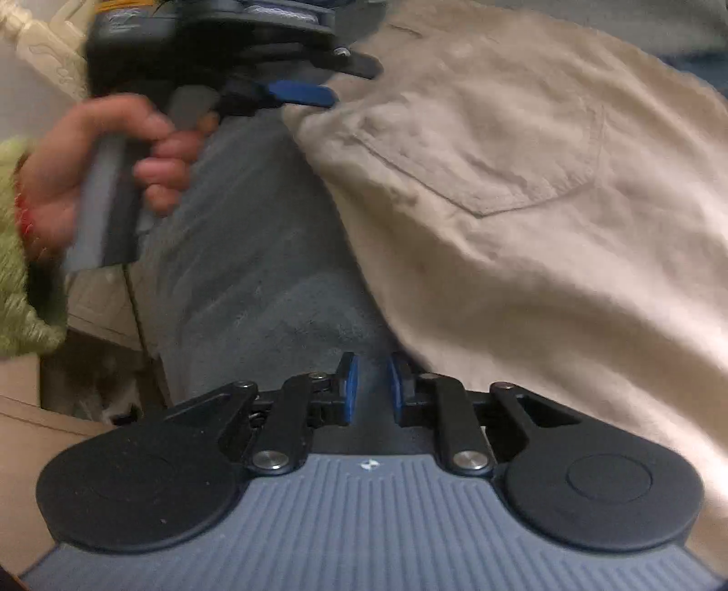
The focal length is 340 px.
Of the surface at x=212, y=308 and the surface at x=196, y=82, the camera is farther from the surface at x=212, y=308.
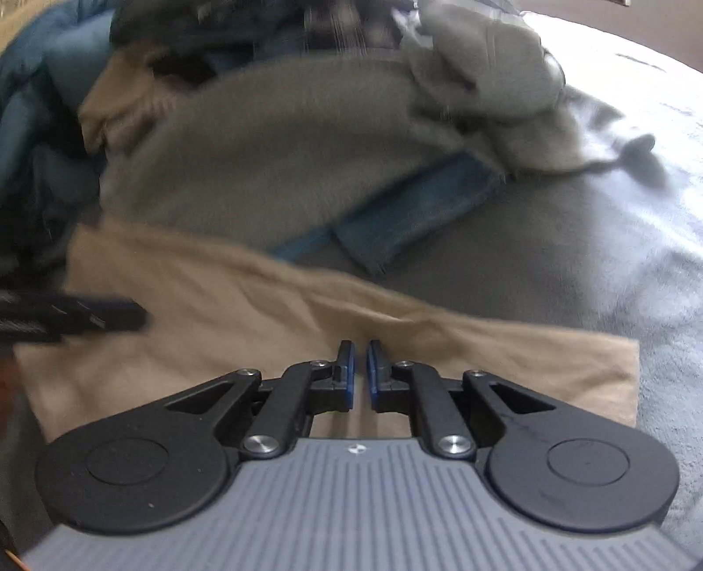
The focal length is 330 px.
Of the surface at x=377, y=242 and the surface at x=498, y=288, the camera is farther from the surface at x=377, y=242.
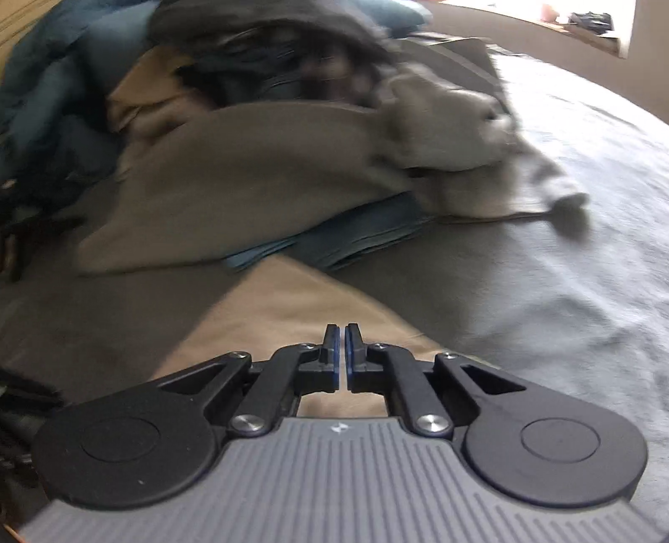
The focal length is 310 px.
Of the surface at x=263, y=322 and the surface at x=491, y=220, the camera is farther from the surface at x=491, y=220.
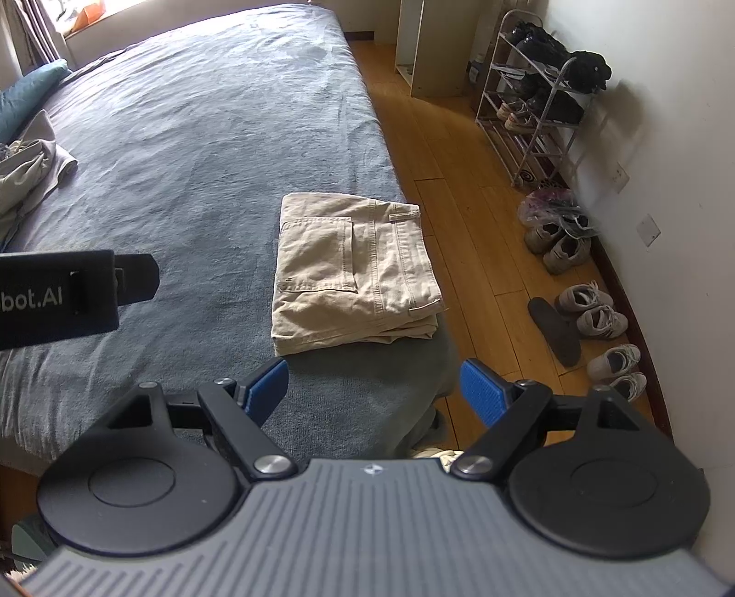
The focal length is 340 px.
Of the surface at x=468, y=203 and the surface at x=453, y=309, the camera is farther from the surface at x=468, y=203.
